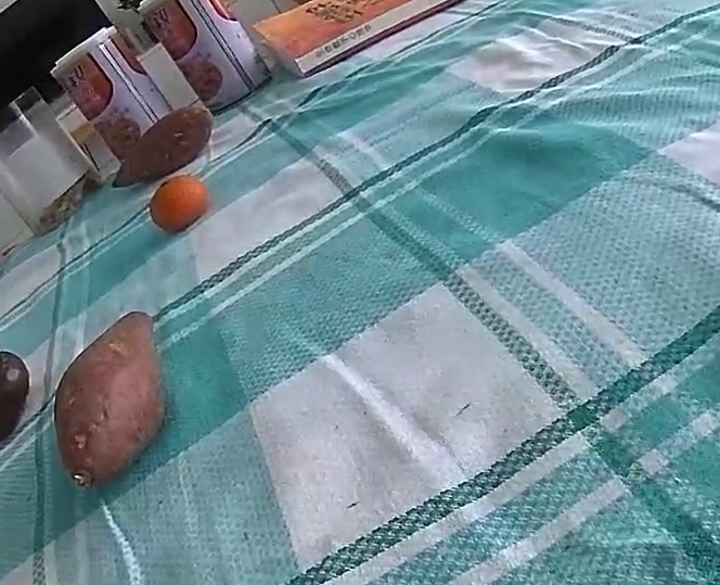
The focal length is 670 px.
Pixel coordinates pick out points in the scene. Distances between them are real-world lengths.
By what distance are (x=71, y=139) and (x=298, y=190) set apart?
1.092 ft

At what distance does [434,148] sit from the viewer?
301 millimetres

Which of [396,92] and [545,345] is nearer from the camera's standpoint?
[545,345]

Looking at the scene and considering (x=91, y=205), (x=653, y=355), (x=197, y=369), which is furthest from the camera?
(x=91, y=205)

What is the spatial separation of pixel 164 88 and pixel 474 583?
0.555 m

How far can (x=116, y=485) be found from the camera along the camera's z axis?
217mm

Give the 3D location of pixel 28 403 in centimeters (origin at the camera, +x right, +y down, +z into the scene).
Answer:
(-16.9, 4.9, 30.7)

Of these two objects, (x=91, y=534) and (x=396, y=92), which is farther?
(x=396, y=92)

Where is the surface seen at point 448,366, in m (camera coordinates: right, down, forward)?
(0.025, 0.021, 0.188)

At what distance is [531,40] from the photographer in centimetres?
35.9

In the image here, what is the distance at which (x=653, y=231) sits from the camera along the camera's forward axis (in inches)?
7.59

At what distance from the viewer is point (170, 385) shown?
0.250 metres

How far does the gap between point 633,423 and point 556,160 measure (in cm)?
13.2

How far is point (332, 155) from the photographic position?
1.107 ft

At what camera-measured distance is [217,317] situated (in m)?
0.273

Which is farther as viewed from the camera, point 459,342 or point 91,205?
point 91,205

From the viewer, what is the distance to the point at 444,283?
0.713 ft

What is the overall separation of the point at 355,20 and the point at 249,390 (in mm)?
372

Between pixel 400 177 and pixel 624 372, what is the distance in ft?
0.524

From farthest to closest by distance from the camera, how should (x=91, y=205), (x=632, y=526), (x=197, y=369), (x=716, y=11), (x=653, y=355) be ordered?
(x=91, y=205), (x=716, y=11), (x=197, y=369), (x=653, y=355), (x=632, y=526)

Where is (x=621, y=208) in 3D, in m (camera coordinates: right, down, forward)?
(0.085, -0.031, 0.207)

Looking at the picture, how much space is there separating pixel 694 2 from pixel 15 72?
282.9cm

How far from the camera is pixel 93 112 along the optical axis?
512mm
